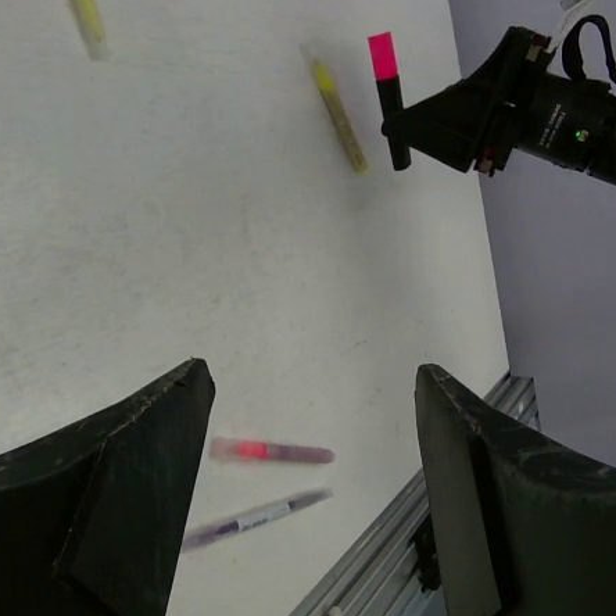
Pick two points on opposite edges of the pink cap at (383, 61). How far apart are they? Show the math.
Real size ≈ 3.1 cm
Edges: (379, 35), (387, 78)
Size in pixels = √((387 − 379)² + (78 − 35)²) = 44 px
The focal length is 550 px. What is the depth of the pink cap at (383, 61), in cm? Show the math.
Depth = focal length × real size ÷ size in pixels = 550 × 3.1 ÷ 44 = 38.8 cm
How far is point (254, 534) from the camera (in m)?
0.370
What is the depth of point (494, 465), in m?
0.078
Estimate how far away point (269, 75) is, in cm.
40.5
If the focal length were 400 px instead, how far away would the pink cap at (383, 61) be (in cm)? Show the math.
Depth = focal length × real size ÷ size in pixels = 400 × 3.1 ÷ 44 = 28.2 cm
